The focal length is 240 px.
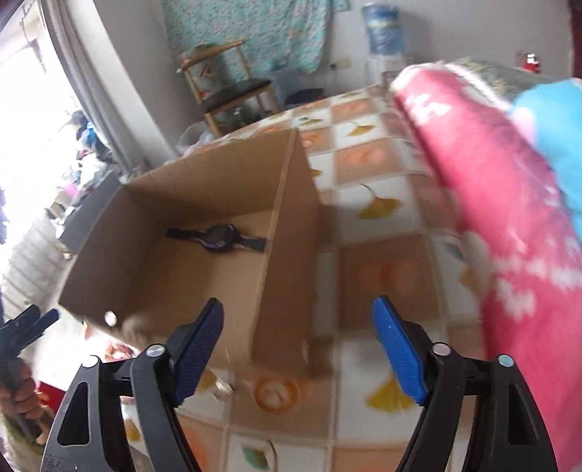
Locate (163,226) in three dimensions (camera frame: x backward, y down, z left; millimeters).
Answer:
(-366, -17, 211)

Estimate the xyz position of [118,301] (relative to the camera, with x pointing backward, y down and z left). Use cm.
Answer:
(-27.8, 9.2, 24.9)

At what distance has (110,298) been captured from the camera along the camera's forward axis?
0.267 m

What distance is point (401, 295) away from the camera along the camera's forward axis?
0.194 meters

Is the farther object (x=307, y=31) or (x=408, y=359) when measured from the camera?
(x=307, y=31)

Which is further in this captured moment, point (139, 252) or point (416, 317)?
point (139, 252)

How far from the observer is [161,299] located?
0.924 feet

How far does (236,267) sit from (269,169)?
0.383 feet

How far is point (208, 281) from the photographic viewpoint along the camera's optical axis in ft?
0.906

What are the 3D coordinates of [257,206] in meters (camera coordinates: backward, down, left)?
(-0.310, -0.037, 0.043)

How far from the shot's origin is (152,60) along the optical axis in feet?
3.836

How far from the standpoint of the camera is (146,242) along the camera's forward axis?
1.118 feet

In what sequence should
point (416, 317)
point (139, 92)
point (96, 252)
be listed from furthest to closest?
point (139, 92), point (96, 252), point (416, 317)

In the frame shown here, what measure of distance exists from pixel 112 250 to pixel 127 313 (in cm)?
9.2

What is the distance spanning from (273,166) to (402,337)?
22.3 cm

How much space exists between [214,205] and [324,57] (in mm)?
1599

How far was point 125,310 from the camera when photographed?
0.287 meters

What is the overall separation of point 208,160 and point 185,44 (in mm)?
1915

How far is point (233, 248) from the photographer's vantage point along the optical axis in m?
0.294

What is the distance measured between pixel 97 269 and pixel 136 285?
0.073 metres

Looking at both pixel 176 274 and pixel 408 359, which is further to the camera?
pixel 176 274

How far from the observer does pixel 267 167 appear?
0.262m

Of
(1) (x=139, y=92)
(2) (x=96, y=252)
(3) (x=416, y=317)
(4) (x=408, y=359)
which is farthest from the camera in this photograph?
(1) (x=139, y=92)
